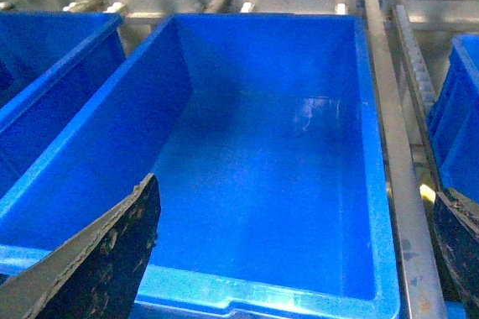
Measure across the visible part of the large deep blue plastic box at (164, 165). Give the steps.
Physical size ~ 35.8 cm
Endpoints: (34, 165), (383, 166)
Size in pixels = sqrt((383 - 34)**2 + (166 - 165)**2) = 349 px
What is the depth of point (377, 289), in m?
0.22
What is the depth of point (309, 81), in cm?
69.7
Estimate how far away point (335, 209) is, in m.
0.49
